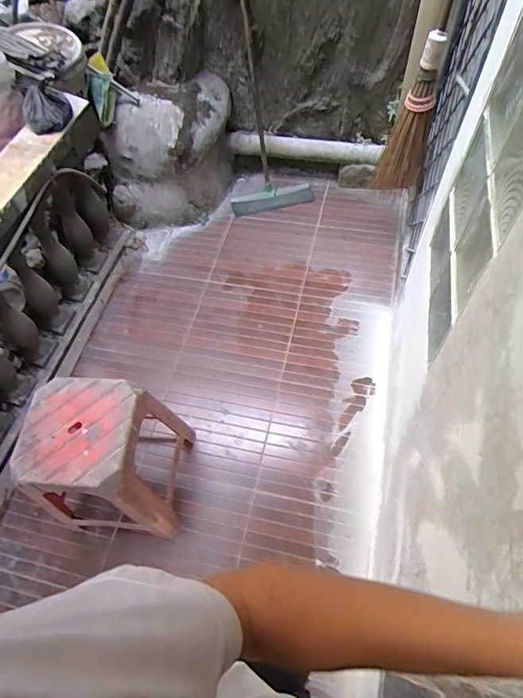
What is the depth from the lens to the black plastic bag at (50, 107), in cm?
147.1
